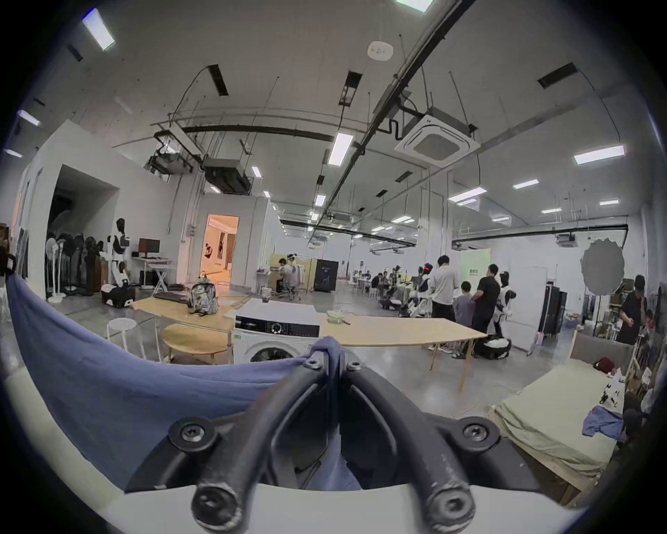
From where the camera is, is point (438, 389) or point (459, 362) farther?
point (459, 362)

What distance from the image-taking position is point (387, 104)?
2106 mm

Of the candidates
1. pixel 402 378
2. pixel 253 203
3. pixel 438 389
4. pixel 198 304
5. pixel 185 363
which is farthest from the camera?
pixel 253 203

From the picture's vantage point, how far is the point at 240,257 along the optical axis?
225.98 inches

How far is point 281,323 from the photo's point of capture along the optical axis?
1.223 metres

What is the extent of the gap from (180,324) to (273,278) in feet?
16.128

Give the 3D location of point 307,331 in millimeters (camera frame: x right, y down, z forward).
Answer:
(-169, 427, 1265)

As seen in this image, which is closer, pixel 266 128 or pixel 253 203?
pixel 266 128

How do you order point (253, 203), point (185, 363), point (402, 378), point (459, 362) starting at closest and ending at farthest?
point (185, 363), point (402, 378), point (459, 362), point (253, 203)

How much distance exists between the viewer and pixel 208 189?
222.07 inches

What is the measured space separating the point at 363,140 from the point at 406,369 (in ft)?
12.850

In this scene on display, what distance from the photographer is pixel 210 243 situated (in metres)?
5.953

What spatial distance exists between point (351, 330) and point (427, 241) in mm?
5615

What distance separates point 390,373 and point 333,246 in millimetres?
6175

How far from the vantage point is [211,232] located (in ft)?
19.588

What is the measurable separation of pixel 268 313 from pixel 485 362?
339.4cm

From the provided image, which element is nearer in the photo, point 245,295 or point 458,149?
point 458,149

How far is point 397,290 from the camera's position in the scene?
6.415 m

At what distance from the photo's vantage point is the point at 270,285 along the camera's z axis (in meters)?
6.464

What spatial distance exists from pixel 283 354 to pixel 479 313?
3.020m

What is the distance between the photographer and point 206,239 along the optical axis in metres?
5.898

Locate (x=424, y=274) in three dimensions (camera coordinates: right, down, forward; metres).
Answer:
(1.974, 0.169, 3.999)

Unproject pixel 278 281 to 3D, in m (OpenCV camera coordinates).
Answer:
(-1.794, 0.481, 6.273)
